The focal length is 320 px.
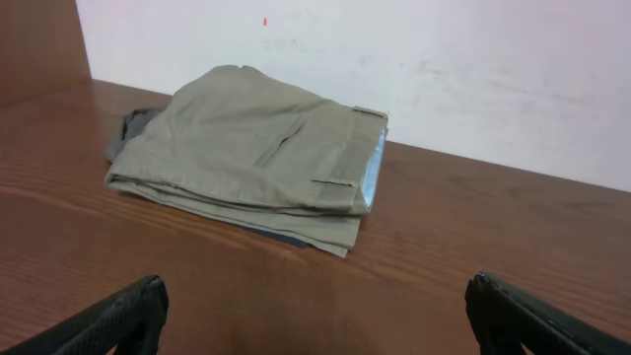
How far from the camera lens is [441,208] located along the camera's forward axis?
441 millimetres

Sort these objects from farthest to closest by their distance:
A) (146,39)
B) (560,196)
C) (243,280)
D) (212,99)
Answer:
(146,39), (560,196), (212,99), (243,280)

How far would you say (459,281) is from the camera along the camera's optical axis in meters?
0.331

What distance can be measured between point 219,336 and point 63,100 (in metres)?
0.530

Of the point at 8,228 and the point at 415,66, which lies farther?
the point at 415,66

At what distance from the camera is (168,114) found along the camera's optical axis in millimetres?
399

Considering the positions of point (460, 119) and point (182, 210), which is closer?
point (182, 210)

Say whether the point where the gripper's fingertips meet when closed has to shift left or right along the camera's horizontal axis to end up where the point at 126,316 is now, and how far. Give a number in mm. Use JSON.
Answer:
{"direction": "left", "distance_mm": 44}

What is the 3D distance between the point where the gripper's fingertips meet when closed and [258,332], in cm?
18.4

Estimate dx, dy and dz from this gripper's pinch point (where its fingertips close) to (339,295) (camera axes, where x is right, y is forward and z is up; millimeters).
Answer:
(21, 198, -74)

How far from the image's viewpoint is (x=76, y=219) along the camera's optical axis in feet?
1.047

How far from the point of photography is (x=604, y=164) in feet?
1.836

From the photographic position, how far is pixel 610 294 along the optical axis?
352 millimetres

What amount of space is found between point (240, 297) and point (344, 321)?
3.62 inches

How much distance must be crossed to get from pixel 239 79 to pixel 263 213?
0.225 m

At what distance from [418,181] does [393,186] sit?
0.050 metres

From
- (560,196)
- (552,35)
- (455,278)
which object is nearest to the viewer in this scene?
(455,278)

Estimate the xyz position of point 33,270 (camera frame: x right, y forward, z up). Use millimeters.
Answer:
(-238, 265, -77)

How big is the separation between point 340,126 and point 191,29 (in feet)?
1.106

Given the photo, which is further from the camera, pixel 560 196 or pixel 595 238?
pixel 560 196

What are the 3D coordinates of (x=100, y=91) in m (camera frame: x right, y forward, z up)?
(-0.404, 0.589, 0.162)

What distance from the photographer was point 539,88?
0.517 meters

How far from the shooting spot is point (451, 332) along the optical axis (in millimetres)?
278

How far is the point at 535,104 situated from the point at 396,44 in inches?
9.98

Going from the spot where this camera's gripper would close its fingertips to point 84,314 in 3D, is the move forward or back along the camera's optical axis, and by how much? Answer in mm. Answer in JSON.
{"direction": "back", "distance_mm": 29}

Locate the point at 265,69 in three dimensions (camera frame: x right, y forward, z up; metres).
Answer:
(-0.092, 0.568, 0.193)

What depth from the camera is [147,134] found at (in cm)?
37.4
